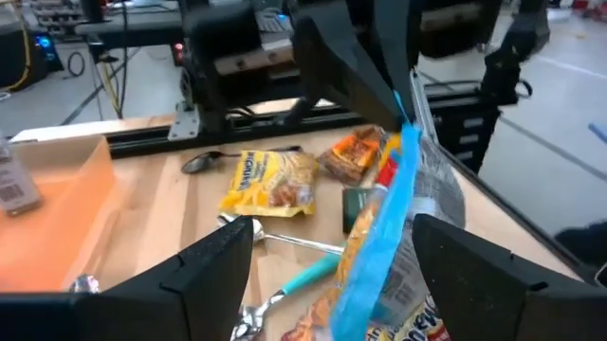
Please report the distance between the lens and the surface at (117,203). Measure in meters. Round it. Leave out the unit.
0.43
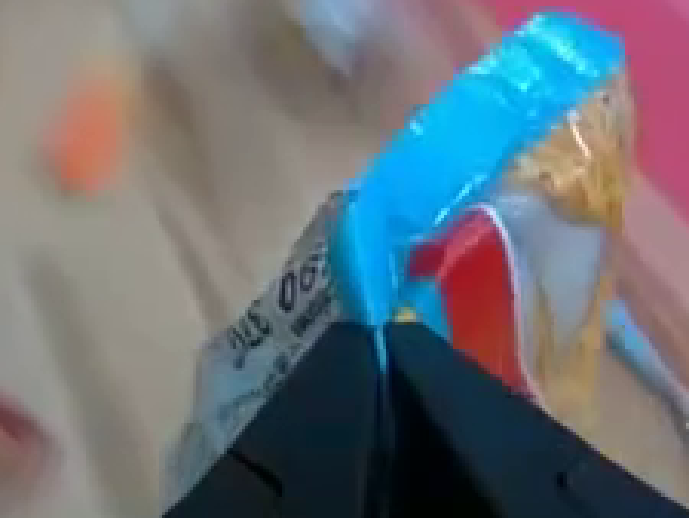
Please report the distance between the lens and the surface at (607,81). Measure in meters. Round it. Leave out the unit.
0.15
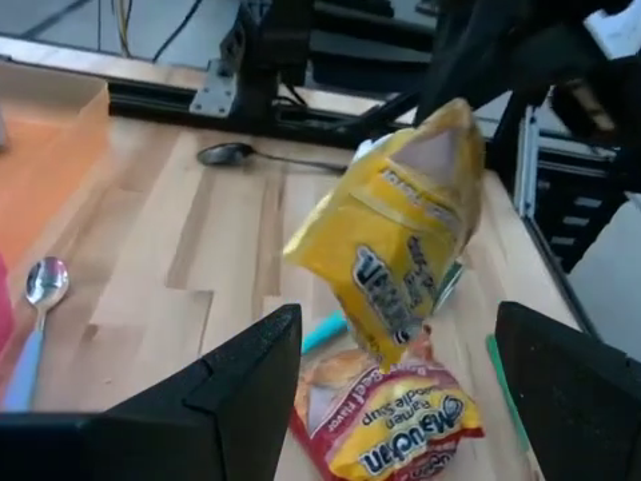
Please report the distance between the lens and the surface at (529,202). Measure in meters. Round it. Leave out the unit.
0.56
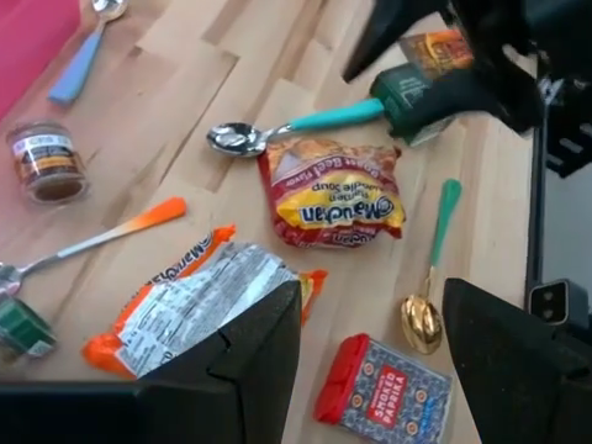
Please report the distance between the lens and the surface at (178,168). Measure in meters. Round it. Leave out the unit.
0.36
